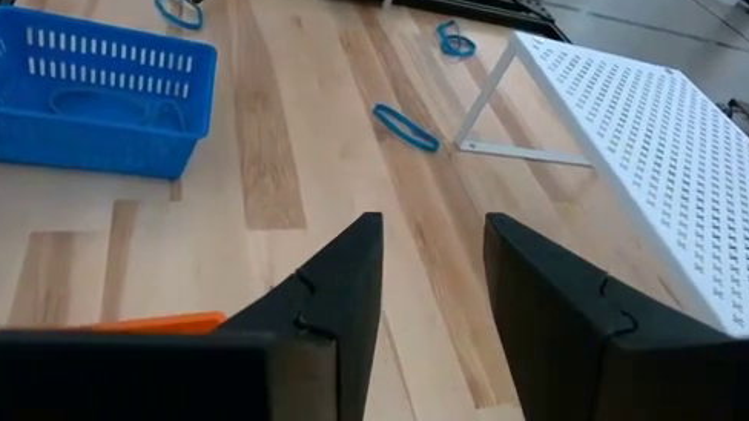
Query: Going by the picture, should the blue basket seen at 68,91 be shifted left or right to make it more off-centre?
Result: Left.
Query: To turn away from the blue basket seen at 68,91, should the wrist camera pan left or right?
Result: Right.
